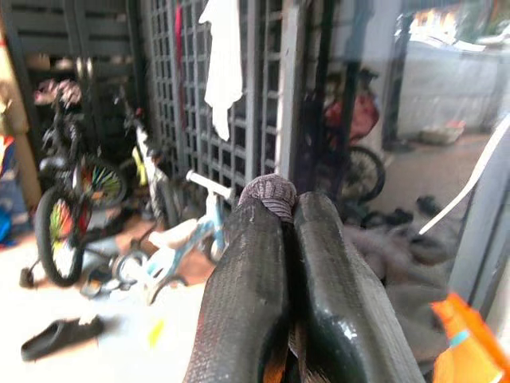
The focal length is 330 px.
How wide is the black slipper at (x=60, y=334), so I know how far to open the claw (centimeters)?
9 cm

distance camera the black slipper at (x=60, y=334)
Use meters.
1.12 m

